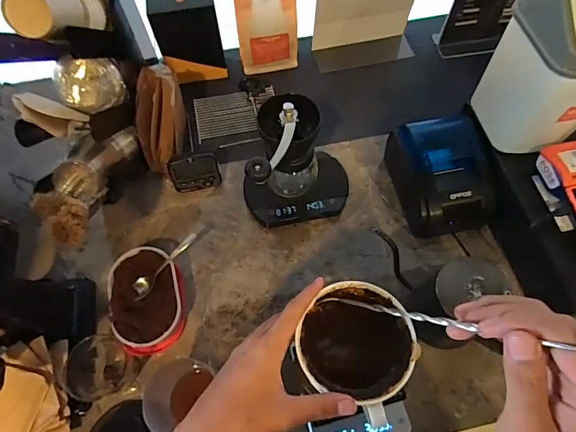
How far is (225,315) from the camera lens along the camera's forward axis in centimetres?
59.5

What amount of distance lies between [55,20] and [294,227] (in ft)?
1.41

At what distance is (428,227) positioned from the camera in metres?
0.61

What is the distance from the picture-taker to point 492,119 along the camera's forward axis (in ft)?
1.90

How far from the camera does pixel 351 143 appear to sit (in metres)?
0.73

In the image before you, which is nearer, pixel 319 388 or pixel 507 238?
pixel 319 388

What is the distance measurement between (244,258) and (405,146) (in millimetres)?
323

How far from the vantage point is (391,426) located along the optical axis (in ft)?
1.65

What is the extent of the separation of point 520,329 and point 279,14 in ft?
2.25

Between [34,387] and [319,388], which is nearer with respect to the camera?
[319,388]

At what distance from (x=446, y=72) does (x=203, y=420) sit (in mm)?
811

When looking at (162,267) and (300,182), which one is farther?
(300,182)

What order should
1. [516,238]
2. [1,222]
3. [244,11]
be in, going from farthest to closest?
[244,11], [516,238], [1,222]

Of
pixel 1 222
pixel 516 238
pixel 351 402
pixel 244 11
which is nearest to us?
pixel 351 402

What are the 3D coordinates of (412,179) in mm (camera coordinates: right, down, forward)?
(201, -59, 622)

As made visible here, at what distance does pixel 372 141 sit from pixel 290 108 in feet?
0.90

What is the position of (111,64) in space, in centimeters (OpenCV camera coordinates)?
(-28.0, -24.0, 60.9)

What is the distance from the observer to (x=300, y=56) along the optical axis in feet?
2.71

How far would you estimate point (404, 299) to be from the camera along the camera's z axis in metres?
0.59

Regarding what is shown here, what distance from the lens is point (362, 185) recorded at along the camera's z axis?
2.242 ft

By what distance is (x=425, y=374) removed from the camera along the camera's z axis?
0.56 m

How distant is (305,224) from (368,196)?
123 millimetres

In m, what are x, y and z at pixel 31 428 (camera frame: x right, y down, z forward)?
(-0.325, 0.270, 0.486)
